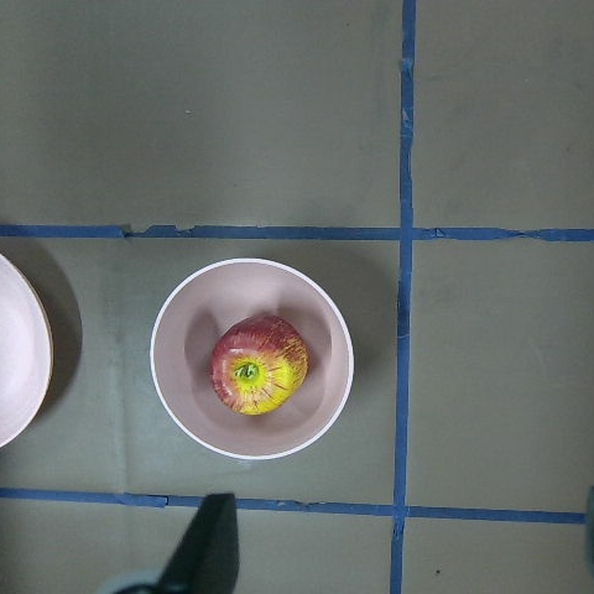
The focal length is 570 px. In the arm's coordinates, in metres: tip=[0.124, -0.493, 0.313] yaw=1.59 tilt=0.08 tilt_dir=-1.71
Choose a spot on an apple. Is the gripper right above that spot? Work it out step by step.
Apple: pixel (259, 358)
Where the gripper would land: (411, 336)
Offset right in the image ≈ -0.109 m
Offset up in the image ≈ -0.004 m
Image right, in the arm's axes = (cos(yaw), sin(yaw)) = (cos(1.59), sin(1.59)) = (-0.019, 1.000)
Image up, in the arm's axes = (-sin(yaw), cos(yaw)) = (-1.000, -0.019)
Move = offset right × image right + offset up × image up = -0.109 × (-0.019, 1.000) + (-0.004) × (-1.000, -0.019) = (0.006, -0.109) m
New position = tip + move = (0.124, -0.493) + (0.006, -0.109) = (0.130, -0.602) m
Distance to move = √(0.006² + (-0.109)²) = 0.109 m
Lined up (within 0.02 m)? 0.109 ≥ 0.02, so no
